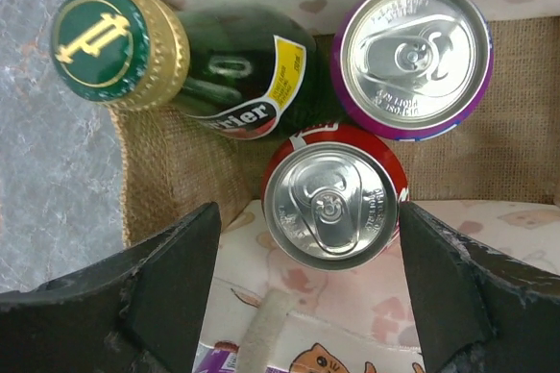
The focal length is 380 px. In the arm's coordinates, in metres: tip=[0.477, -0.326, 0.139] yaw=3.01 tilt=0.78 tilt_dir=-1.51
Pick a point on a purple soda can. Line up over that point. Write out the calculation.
Purple soda can: pixel (413, 52)
Where the gripper would land: (307, 206)
Error right in the image ≈ 0.040 m
Error up in the image ≈ 0.059 m
Image right, in the arm's axes = (cos(yaw), sin(yaw)) = (cos(3.01), sin(3.01)) = (-0.991, 0.131)
Image up, in the arm's axes = (-sin(yaw), cos(yaw)) = (-0.131, -0.991)
Move = error right × image right + error up × image up = 0.040 × (-0.991, 0.131) + 0.059 × (-0.131, -0.991) = (-0.047, -0.053) m
Target = tip + move = (0.477, -0.326) + (-0.047, -0.053) = (0.430, -0.379) m
Length of the move = √((-0.047)² + (-0.053)²) = 0.071 m
Lined up to begin with (within 0.02 m)? 0.071 ≥ 0.02, so no
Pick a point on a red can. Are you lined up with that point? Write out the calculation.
Red can: pixel (333, 182)
Where the gripper would land: (307, 206)
Error right in the image ≈ 0.011 m
Error up in the image ≈ 0.010 m
Image right, in the arm's axes = (cos(yaw), sin(yaw)) = (cos(3.01), sin(3.01)) = (-0.991, 0.131)
Image up, in the arm's axes = (-sin(yaw), cos(yaw)) = (-0.131, -0.991)
Move = error right × image right + error up × image up = 0.011 × (-0.991, 0.131) + 0.010 × (-0.131, -0.991) = (-0.012, -0.008) m
Target = tip + move = (0.477, -0.326) + (-0.012, -0.008) = (0.465, -0.334) m
Length of the move = √((-0.012)² + (-0.008)²) = 0.014 m
Lined up (within 0.02 m)? 0.014 < 0.02, so yes
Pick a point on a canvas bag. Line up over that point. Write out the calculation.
Canvas bag: pixel (539, 146)
Where the gripper would land: (307, 206)
Error right in the image ≈ 0.128 m
Error up in the image ≈ 0.015 m
Image right, in the arm's axes = (cos(yaw), sin(yaw)) = (cos(3.01), sin(3.01)) = (-0.991, 0.131)
Image up, in the arm's axes = (-sin(yaw), cos(yaw)) = (-0.131, -0.991)
Move = error right × image right + error up × image up = 0.128 × (-0.991, 0.131) + 0.015 × (-0.131, -0.991) = (-0.129, 0.002) m
Target = tip + move = (0.477, -0.326) + (-0.129, 0.002) = (0.348, -0.324) m
Length of the move = √((-0.129)² + 0.002²) = 0.129 m
Lined up to begin with (within 0.02 m)? 0.129 ≥ 0.02, so no
